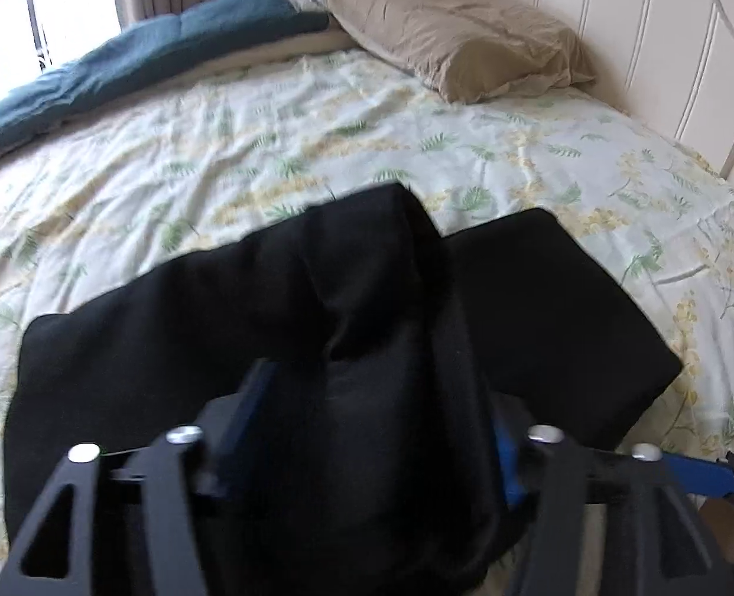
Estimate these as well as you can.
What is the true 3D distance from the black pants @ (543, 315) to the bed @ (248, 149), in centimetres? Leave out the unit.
34.0
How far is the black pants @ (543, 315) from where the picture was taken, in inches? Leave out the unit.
7.0
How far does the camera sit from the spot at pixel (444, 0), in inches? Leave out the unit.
18.8
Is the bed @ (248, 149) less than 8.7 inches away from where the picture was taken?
no
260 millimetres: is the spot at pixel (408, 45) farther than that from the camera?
yes
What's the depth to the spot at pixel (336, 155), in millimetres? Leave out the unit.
347
